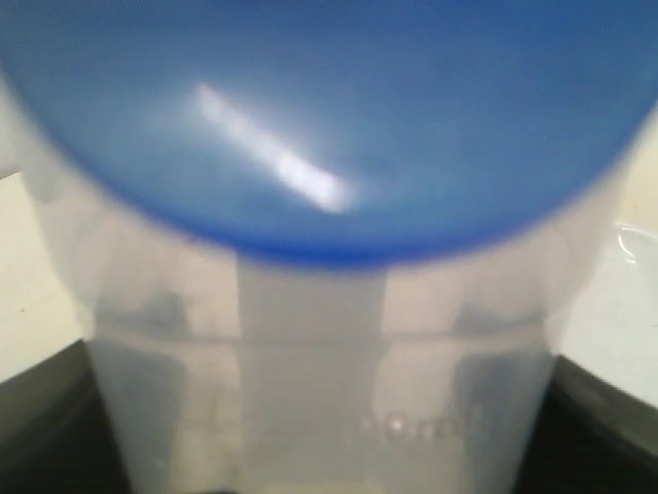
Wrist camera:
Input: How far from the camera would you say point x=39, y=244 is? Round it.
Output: 13 in
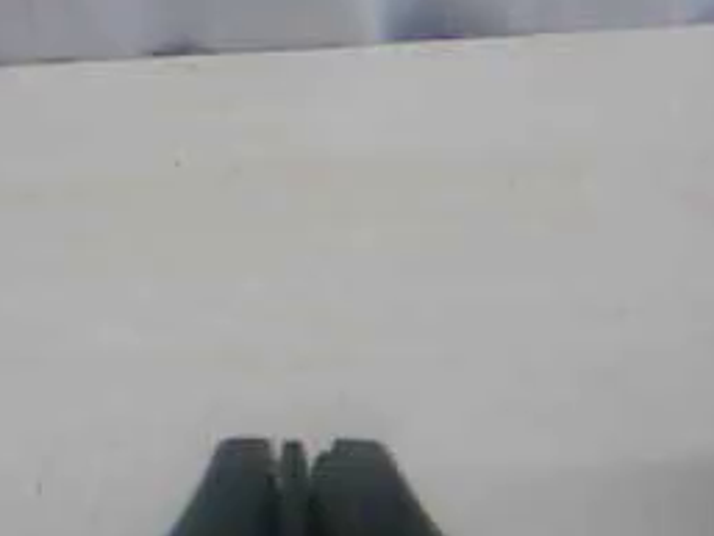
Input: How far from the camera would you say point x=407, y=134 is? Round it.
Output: 24 in
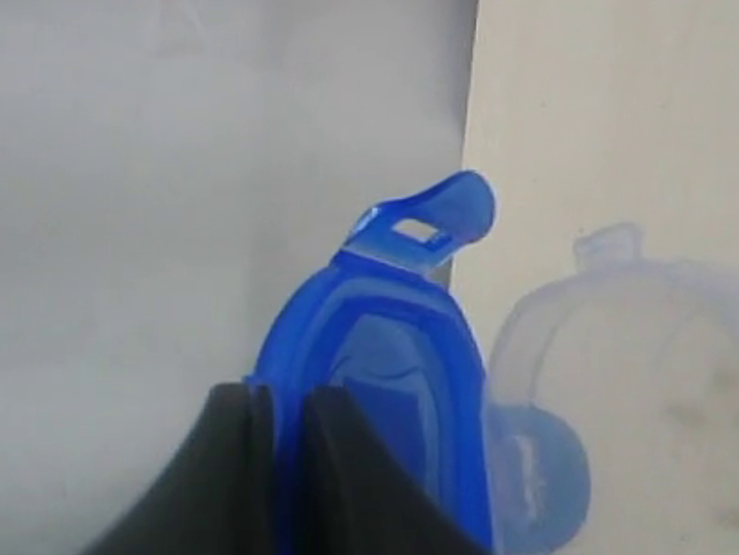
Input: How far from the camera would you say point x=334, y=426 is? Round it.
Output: 4 in
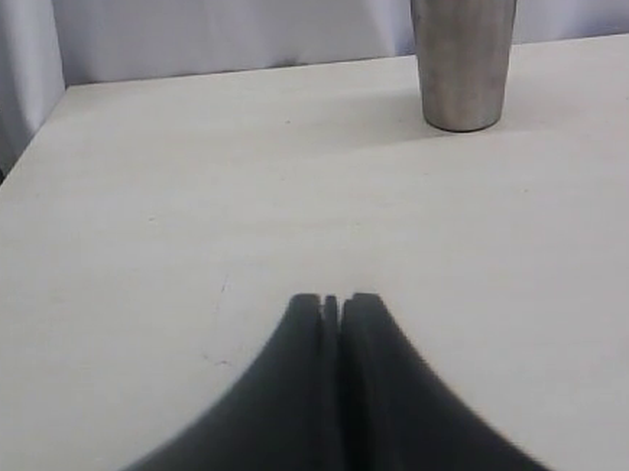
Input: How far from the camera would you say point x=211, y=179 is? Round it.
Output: 22 in
